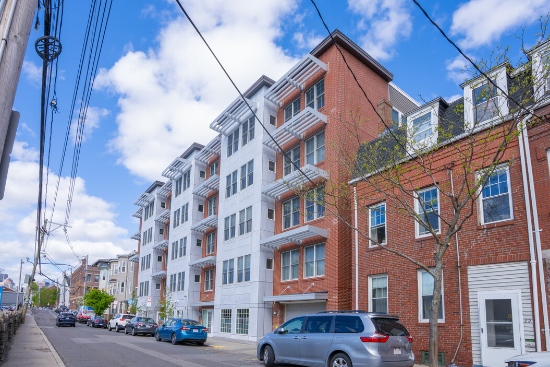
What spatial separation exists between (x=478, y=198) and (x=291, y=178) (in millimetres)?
10605

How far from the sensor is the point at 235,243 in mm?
28723

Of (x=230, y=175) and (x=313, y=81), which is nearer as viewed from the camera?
(x=313, y=81)

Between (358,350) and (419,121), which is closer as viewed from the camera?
(358,350)

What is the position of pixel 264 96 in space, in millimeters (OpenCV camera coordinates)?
(-661, -5248, 27436)

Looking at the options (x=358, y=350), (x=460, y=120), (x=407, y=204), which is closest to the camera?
(x=358, y=350)

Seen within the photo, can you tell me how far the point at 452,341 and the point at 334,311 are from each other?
4.79m

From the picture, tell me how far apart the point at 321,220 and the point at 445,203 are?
24.9ft

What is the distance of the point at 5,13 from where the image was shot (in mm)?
5040

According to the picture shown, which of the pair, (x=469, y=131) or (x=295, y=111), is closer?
(x=469, y=131)

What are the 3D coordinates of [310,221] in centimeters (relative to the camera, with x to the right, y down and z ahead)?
(184, 194, 2332)

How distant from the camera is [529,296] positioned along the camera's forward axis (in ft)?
41.9

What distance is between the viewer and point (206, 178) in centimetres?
3764

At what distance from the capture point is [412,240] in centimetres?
1672

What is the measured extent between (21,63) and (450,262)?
546 inches

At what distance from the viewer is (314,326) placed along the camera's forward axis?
12898mm

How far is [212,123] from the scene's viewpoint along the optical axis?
105ft

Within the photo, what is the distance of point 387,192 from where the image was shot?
18030 mm

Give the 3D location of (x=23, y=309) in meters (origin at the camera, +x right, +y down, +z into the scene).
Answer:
(-24.64, 12.34, 44.56)

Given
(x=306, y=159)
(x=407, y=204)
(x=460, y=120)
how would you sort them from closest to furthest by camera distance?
1. (x=407, y=204)
2. (x=460, y=120)
3. (x=306, y=159)

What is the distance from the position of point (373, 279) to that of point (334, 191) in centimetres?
450

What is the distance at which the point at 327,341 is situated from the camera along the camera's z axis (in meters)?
12.1

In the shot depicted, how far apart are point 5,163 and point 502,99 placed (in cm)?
1433
